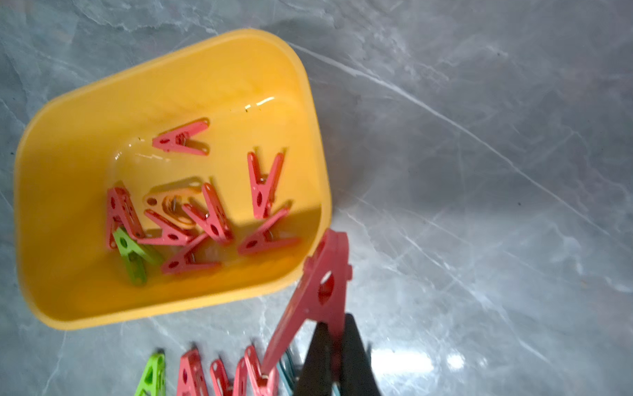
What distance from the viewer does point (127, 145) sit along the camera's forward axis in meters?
0.243

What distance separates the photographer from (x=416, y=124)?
0.638 feet

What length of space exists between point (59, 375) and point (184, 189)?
22.9 cm

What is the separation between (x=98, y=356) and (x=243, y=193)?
0.219 metres

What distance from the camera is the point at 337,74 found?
213 millimetres

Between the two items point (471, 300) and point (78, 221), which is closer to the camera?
point (471, 300)

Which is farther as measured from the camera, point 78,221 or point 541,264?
point 78,221

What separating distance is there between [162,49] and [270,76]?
0.507ft

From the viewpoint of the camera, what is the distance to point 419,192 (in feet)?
0.626

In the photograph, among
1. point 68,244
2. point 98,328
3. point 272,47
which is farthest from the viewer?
point 98,328

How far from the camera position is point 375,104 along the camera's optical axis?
0.667ft

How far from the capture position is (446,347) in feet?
0.587

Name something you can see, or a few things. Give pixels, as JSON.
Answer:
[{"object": "red clothespin", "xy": [321, 279]}]

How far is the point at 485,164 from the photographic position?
0.592ft

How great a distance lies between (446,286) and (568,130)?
0.146 m

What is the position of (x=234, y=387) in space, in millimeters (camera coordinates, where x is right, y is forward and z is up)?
(-69, 205, -150)

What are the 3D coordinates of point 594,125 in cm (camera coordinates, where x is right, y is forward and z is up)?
(21.1, 16.4, 5.1)

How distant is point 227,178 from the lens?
227mm
